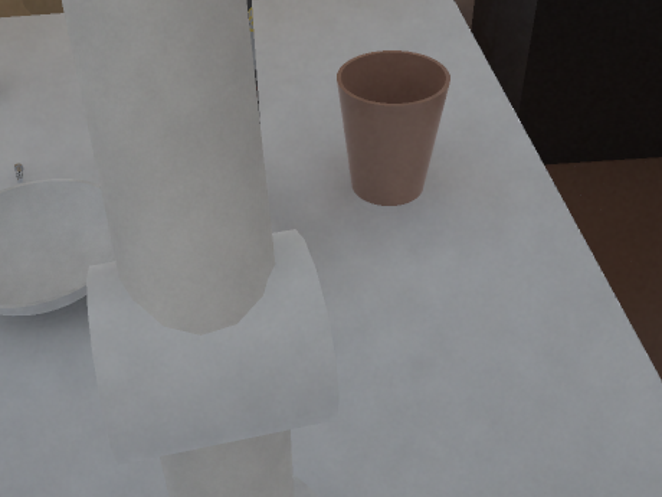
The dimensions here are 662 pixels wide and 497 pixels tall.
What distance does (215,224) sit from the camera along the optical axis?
8.75 inches

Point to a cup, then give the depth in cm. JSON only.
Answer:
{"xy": [390, 130], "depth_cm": 54.0}

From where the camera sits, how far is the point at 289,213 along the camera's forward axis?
59.0cm

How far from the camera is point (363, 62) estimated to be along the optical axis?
1.901 ft

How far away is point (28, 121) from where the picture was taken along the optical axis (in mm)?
691

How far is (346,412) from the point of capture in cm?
45.7

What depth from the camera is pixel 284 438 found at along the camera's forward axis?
0.293m

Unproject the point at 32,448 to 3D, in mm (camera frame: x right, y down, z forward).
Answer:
(-169, 113, 434)

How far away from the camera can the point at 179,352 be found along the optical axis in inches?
9.29

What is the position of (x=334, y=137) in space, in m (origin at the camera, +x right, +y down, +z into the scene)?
(0.002, -0.095, 0.667)

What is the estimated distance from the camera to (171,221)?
219 mm
